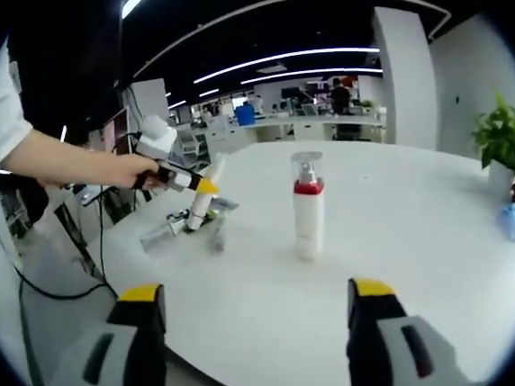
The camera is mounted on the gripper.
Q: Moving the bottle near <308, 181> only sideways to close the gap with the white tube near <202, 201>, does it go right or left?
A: left
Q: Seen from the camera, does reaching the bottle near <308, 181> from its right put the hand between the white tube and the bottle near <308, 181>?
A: no
